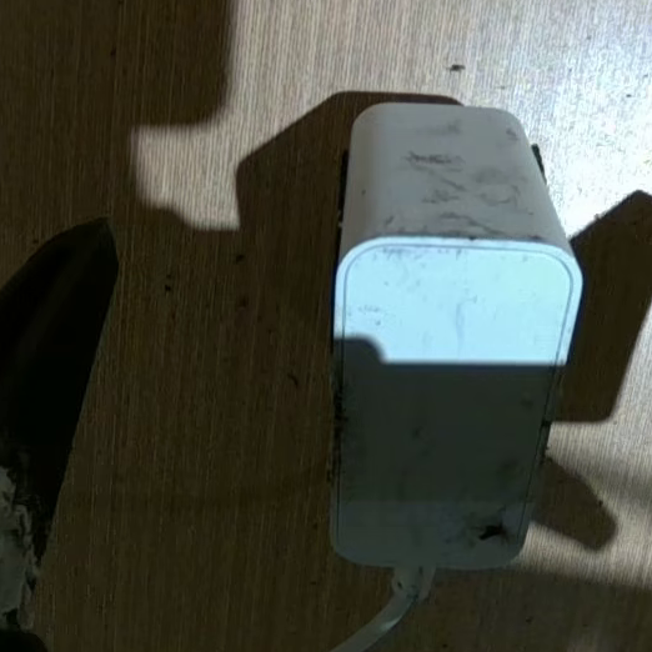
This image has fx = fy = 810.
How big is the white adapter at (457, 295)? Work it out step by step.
True span ≈ 6.5 cm
Edges: (440, 567), (469, 107)
Apparent span = √((469 - 440)² + (567 - 107)²) = 461 px
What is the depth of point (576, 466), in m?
0.160
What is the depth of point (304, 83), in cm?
14.1
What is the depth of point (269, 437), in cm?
15.9
